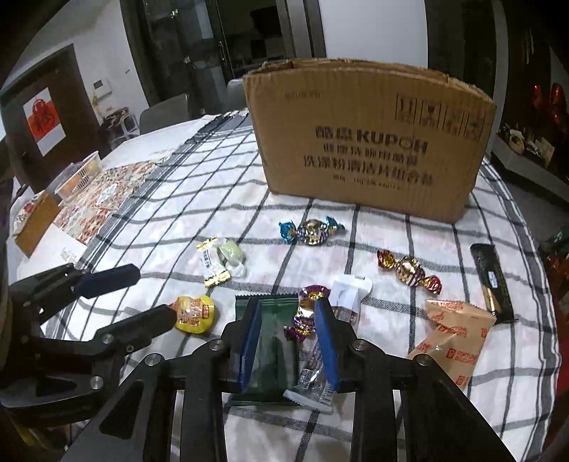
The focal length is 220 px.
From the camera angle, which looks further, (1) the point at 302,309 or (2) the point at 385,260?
(2) the point at 385,260

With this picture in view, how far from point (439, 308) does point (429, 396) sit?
99 millimetres

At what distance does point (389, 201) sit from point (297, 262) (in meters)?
0.118

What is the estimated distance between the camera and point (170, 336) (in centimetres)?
16.8

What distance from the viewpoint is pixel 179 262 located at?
223mm

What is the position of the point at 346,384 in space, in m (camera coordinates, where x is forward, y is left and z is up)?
(0.064, -0.021, -0.049)

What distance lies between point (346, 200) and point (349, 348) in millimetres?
192

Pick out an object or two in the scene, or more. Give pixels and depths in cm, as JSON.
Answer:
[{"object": "blue-ended gold candy", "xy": [311, 229], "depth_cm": 20.6}, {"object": "green sweet", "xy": [222, 259], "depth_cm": 21.0}, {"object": "dark green packet", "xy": [275, 334], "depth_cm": 15.0}, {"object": "purple-wrapped candy", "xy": [306, 313], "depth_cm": 15.1}, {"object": "red-ended gold candy", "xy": [409, 272], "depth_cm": 16.0}, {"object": "brown cardboard box", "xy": [370, 139], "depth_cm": 16.8}]

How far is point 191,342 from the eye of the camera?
0.163 m

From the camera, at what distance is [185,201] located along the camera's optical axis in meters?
0.300

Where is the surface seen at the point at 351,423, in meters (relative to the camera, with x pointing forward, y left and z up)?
(0.108, -0.044, -0.123)

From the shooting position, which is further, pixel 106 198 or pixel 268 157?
pixel 106 198

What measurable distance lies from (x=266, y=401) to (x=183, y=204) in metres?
0.279

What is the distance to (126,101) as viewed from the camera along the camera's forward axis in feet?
4.393

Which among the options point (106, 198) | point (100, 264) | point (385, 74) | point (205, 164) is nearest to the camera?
point (385, 74)

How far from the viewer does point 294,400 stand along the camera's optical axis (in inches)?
4.60

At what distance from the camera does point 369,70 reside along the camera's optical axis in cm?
11.9

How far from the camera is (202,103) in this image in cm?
144.7
